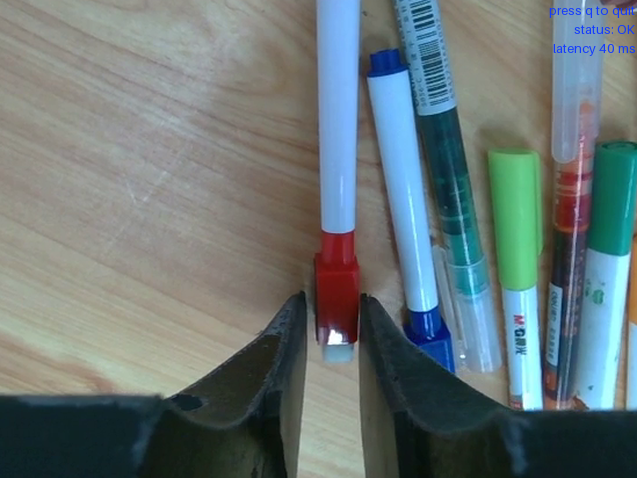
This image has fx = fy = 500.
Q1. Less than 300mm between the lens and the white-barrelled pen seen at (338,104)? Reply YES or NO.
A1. YES

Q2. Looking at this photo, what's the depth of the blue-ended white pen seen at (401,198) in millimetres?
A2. 131mm

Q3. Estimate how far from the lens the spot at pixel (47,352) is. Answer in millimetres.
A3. 155mm

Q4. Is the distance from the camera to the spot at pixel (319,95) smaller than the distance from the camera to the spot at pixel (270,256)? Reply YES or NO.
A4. YES

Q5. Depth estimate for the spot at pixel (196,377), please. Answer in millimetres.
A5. 162mm

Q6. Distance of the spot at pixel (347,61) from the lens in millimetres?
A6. 114mm

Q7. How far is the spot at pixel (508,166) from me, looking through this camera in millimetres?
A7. 128mm

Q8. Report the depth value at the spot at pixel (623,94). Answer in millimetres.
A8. 130mm

